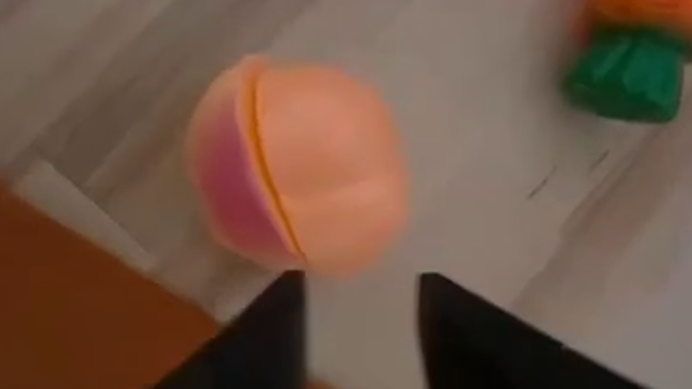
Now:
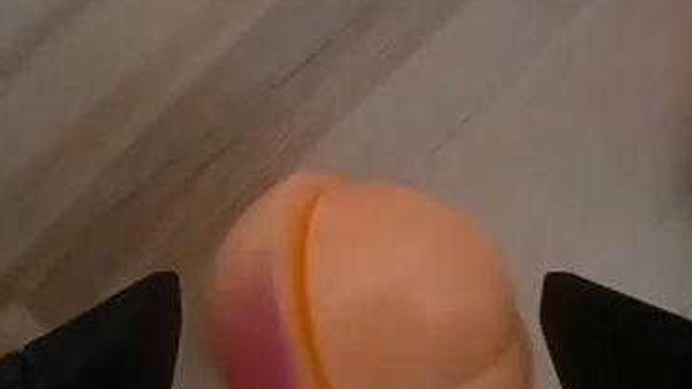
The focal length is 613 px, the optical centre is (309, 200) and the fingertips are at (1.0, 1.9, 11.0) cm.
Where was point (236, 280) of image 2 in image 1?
[209, 114]
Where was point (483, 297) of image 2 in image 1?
[376, 133]
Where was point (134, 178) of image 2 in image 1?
[132, 69]
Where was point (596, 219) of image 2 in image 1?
[471, 108]
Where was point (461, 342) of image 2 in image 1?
[356, 159]
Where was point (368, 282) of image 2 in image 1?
[296, 119]
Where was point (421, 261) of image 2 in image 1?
[330, 107]
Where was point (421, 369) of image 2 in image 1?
[331, 177]
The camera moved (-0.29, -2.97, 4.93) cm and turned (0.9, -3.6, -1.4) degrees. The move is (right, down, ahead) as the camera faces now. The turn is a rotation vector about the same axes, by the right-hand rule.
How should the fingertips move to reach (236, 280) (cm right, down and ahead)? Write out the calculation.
Same point in image 1: (209, 114)
Lens distortion: small
Without the rotation = (209, 114) rotated by (-0.9, 3.6, 1.4) degrees = (250, 123)
Parallax in y = 123 - 280 = -157 px
Pixels from centre = 123 - 200 = -77 px
Depth = (focal length × move down - pixels from centre × move ahead) / parallax = (613 × (-2.97) - (-77) × 4.93) / (-157) = (-1820.61 - (-379.61)) / (-157) = -1441 / (-157) = 9.2 cm
Right of the camera = (x - centre x) × depth / focal length = (236 - 309) × 9.2 / 613 = -1.1 cm
Down from the camera = (y - centre y) × depth / focal length = (280 - 200) × 9.2 / 613 = 1.2 cm
Offset = (right, down, depth) - fingertips = (-1.1, 1.2, 9.2) - (1.0, 1.9, 11.0) = (-2.1, -0.7, -1.8) cm
Would the fingertips close on that exact spot? maybe
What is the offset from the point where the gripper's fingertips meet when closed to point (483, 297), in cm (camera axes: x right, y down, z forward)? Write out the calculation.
Same point in image 1: (376, 133)
Lens distortion: small
Without the rotation = (376, 133) rotated by (-0.9, 3.6, 1.4) degrees = (417, 144)
Parallax in y = 144 - 297 = -153 px
Pixels from centre = 144 - 200 = -56 px
Depth = (focal length × move down - pixels from centre × move ahead) / parallax = (613 × (-2.97) - (-56) × 4.93) / (-153) = (-1820.61 - (-276.08)) / (-153) = -1544.53 / (-153) = 10.1 cm
Right of the camera = (x - centre x) × depth / focal length = (483 - 309) × 10.1 / 613 = 2.9 cm
Down from the camera = (y - centre y) × depth / focal length = (297 - 200) × 10.1 / 613 = 1.6 cm
Offset = (right, down, depth) - fingertips = (2.9, 1.6, 10.1) - (1.0, 1.9, 11.0) = (1.9, -0.3, -0.9) cm
Would the fingertips close on that exact spot? yes
